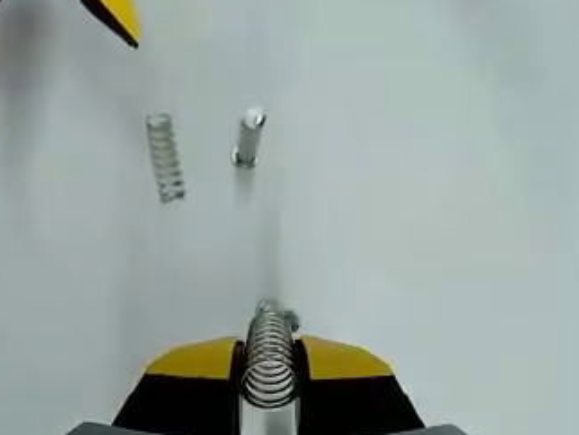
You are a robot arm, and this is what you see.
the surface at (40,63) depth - 9 in.
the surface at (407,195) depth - 10 in.
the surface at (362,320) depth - 9 in.
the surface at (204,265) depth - 8 in.
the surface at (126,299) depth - 8 in.
